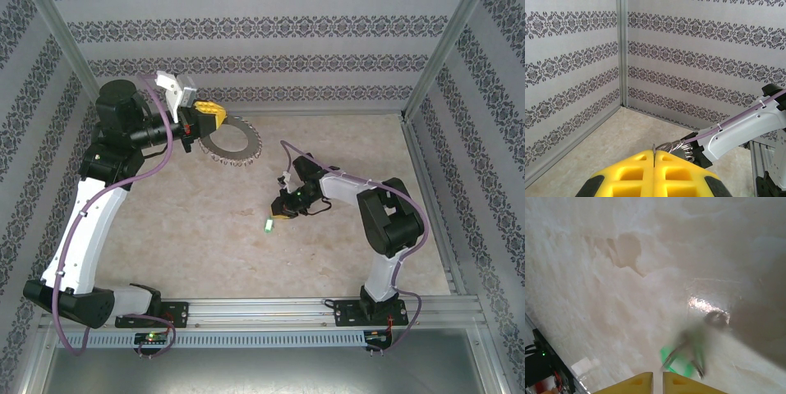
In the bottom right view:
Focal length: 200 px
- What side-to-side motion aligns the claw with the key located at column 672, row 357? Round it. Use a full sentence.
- I need to move sideways to line up with the key located at column 672, row 357, and the move is 1 centimetre right.
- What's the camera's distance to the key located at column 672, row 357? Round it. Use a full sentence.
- The depth at the key located at column 672, row 357 is 14 centimetres.
